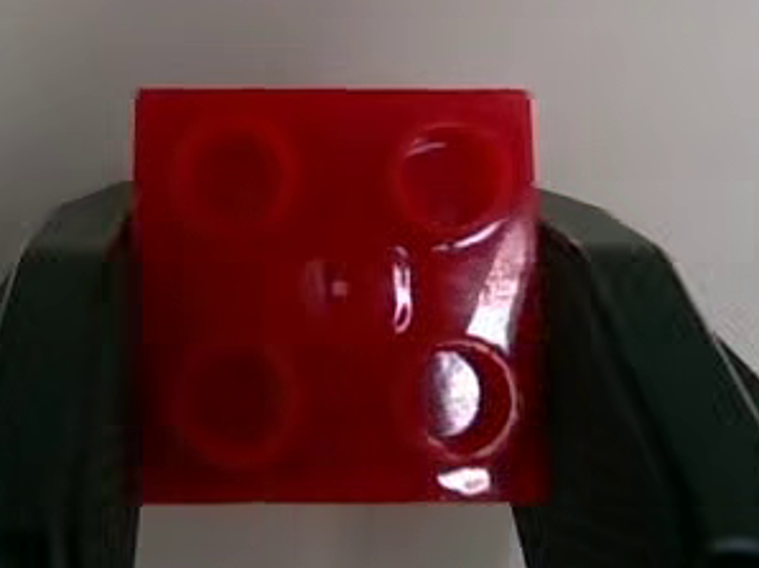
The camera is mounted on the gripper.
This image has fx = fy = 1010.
(1) I'm curious how wide the red cube is. Use cm. Digits only.
Solution: 3.1
(2) How far off is the red cube from whoever took this picture (cm)? Digits only.
Solution: 7.7
